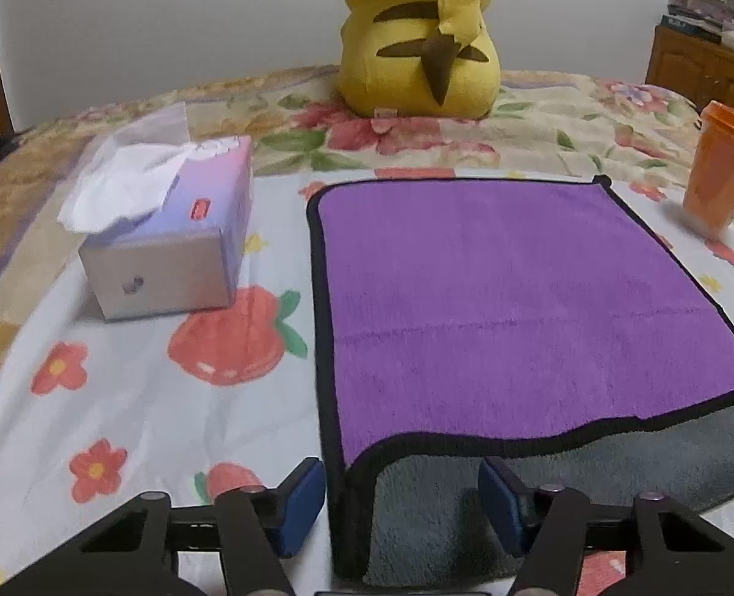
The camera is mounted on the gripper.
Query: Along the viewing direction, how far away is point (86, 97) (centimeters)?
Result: 131.4 cm
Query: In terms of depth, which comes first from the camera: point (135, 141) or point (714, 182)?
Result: Point (135, 141)
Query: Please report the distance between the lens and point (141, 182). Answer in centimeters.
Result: 25.9 cm
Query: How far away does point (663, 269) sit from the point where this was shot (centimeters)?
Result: 30.6 cm
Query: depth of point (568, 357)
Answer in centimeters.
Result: 23.0 cm
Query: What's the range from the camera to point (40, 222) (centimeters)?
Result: 38.6 cm
